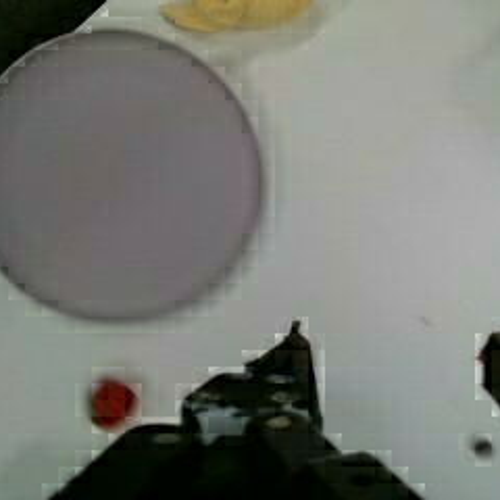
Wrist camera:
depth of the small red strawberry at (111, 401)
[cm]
56 cm, roughly.
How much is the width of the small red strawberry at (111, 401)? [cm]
4 cm or so.
